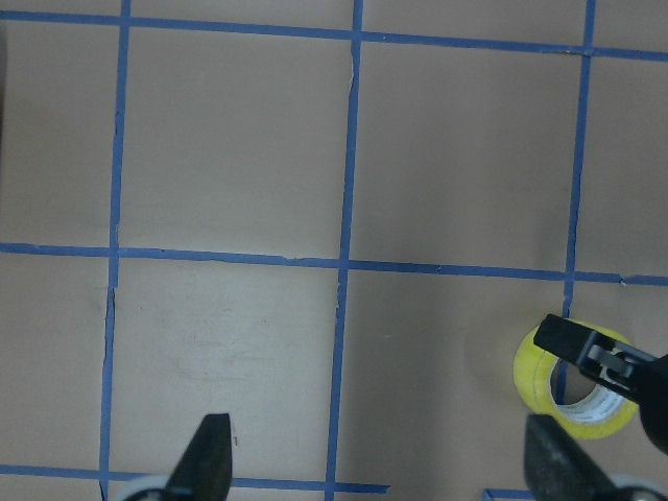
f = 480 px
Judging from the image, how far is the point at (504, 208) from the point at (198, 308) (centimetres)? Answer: 33.6 cm
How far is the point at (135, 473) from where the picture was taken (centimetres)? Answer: The point at (135, 473) sits about 51.0 cm away.
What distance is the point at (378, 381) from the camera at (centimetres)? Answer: It's roughly 51.2 cm from the lens.
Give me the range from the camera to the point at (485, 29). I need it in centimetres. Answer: Maybe 50.0 cm.
